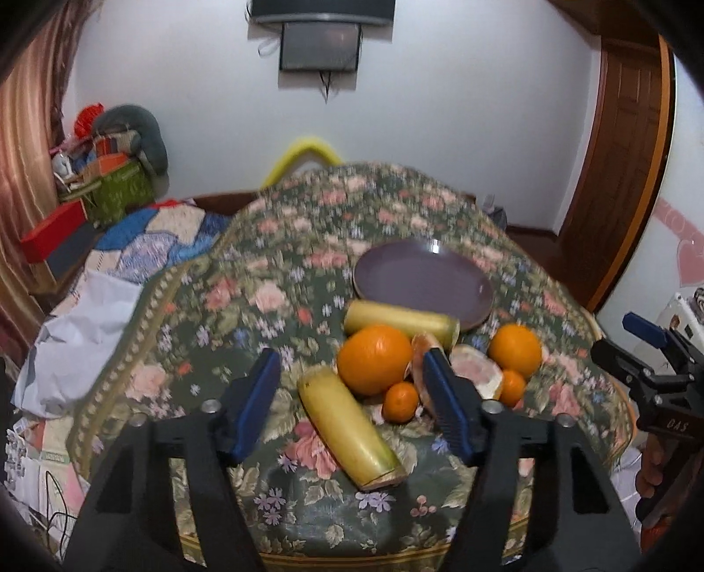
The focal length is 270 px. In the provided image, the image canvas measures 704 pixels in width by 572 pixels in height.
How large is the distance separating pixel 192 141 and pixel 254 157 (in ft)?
1.31

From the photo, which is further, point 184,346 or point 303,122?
point 303,122

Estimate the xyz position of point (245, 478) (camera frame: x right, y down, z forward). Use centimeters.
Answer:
(-7.7, 14.1, 14.7)

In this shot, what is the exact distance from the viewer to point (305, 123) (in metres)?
1.27

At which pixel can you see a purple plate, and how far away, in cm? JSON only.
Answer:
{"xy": [421, 281], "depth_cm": 37.3}

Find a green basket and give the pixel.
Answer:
(119, 194)

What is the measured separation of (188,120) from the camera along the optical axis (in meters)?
1.10

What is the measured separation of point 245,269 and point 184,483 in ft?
0.88

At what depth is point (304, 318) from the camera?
0.960 ft

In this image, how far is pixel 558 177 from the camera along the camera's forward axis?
161.2 cm

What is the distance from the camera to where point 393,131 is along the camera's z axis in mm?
1360

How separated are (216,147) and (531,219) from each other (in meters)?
2.38

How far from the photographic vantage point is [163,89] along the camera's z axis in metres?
0.94

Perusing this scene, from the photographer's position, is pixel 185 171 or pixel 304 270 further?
pixel 185 171

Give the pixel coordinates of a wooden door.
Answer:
(616, 176)

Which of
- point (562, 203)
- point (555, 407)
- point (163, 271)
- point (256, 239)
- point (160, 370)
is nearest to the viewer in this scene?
point (555, 407)

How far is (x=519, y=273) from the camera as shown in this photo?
423 mm

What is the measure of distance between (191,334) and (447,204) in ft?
2.09

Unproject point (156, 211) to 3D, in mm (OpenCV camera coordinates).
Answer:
(-734, -273, 790)

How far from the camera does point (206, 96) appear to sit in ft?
3.44
